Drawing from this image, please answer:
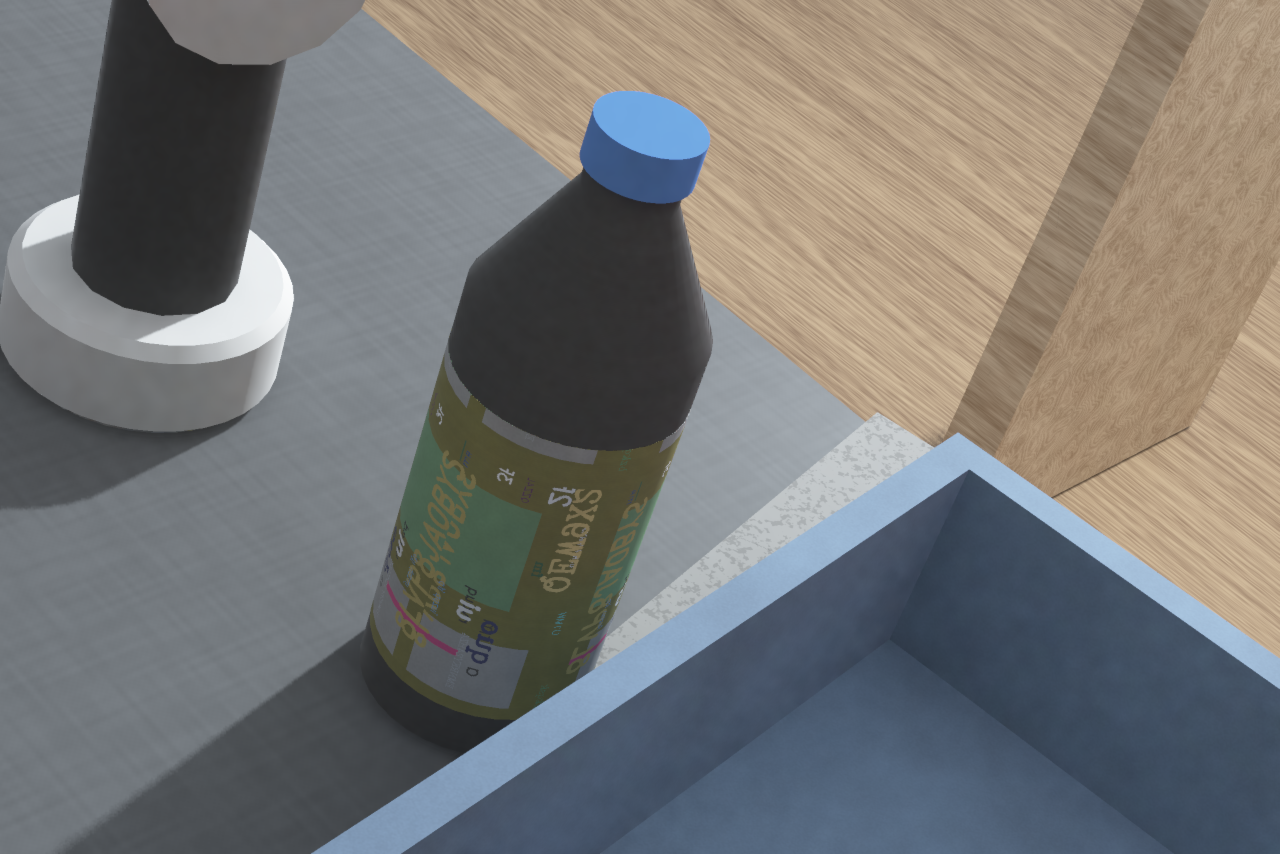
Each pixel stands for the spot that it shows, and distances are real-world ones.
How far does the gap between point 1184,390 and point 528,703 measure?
1665 millimetres

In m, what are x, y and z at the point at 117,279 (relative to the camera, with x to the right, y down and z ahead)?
(-0.160, -0.045, 0.736)

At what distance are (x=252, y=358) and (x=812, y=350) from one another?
1523 millimetres

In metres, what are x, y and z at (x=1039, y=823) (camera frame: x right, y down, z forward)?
(0.119, 0.118, 0.718)

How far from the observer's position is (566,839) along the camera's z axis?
24.80 inches

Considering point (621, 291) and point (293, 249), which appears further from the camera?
point (293, 249)

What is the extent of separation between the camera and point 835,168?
2525 mm

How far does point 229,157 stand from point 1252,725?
1.119ft

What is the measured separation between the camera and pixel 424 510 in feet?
2.118

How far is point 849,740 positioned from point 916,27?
2.206 m

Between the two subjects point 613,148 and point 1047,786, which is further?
point 1047,786

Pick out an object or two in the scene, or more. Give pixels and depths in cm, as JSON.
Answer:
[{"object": "bottle", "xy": [546, 437], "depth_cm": 61.0}]

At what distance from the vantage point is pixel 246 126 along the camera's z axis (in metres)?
0.711

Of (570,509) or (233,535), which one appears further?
(233,535)

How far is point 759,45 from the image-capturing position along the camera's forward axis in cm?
269.3

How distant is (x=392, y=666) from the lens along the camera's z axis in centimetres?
67.4

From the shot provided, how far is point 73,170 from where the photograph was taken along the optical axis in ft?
2.788

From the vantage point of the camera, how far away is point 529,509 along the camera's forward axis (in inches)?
24.59
